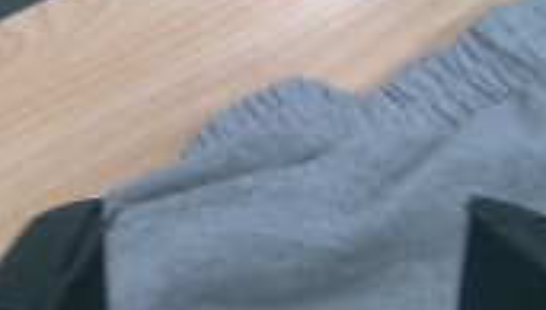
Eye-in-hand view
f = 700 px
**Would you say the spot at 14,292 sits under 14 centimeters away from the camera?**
yes

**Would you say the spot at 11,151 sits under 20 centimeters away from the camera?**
no

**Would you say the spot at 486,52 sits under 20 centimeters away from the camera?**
no

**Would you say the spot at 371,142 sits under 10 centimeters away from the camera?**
no

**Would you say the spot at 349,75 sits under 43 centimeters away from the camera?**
yes

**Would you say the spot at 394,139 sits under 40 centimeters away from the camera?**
yes

